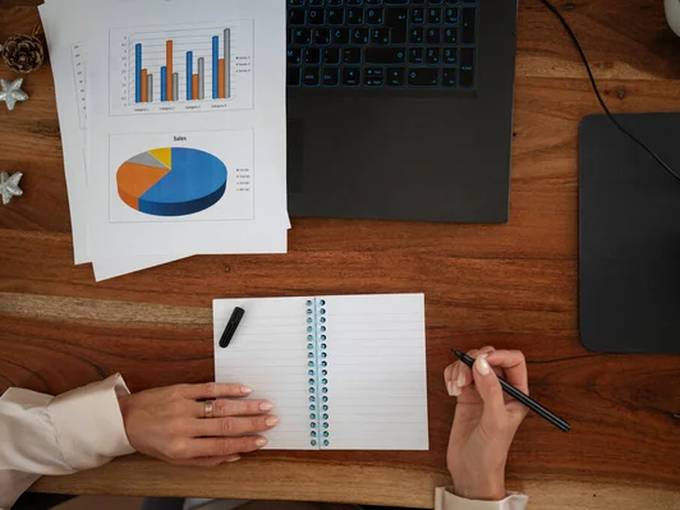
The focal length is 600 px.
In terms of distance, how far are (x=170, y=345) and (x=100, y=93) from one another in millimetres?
380

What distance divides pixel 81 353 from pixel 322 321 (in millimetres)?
367

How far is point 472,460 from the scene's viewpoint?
772 millimetres

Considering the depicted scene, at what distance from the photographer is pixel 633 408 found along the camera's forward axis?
30.9 inches

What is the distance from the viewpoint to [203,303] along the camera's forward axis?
34.3 inches

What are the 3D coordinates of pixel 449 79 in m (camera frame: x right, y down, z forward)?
(0.14, -0.23, 0.80)

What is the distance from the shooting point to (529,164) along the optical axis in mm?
808

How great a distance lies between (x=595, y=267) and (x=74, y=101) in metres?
0.77

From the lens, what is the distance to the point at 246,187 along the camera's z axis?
844 mm

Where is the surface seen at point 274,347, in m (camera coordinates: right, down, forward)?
(-0.09, 0.13, 0.85)

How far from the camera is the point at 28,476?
866 millimetres

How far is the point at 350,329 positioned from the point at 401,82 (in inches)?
13.4

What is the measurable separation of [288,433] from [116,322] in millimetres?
300

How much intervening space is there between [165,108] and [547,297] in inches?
23.4

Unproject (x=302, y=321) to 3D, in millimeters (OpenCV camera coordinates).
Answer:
(-53, 93, 843)

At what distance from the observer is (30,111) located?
91cm

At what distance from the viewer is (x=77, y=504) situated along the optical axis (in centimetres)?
118

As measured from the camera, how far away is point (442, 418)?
82 centimetres
